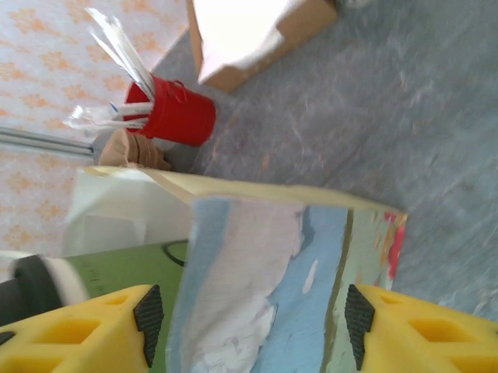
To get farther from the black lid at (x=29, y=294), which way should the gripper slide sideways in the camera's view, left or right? right
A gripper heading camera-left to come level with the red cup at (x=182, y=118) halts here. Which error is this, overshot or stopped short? stopped short
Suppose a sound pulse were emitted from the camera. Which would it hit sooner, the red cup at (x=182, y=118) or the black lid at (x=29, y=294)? the black lid
